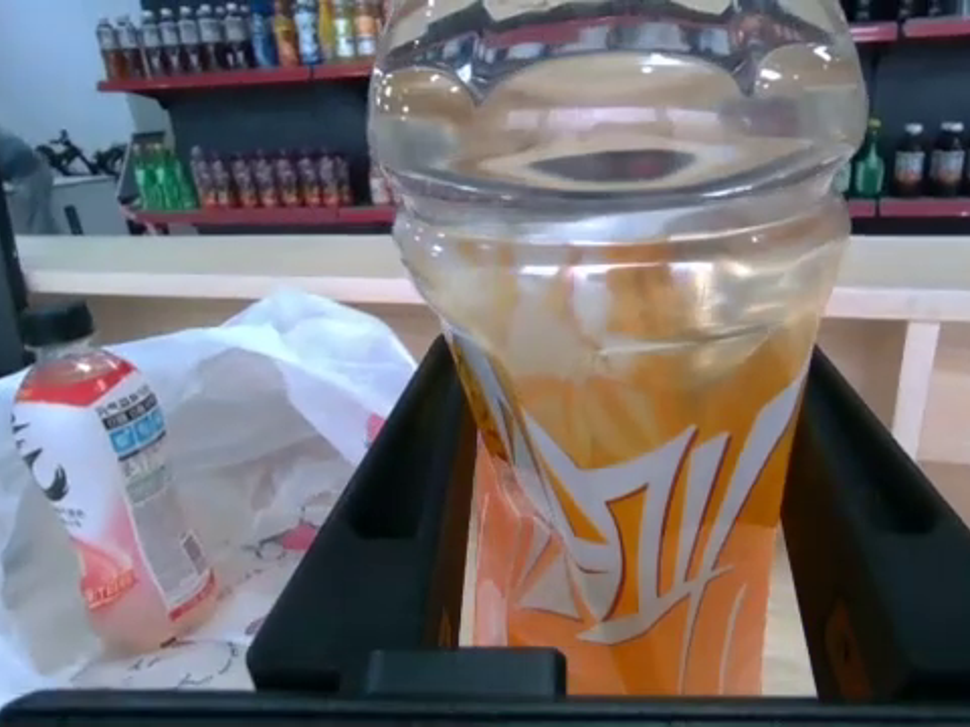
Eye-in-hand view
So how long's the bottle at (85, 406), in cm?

around 20.2 centimetres

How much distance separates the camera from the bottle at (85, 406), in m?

It's about 0.340 metres away.

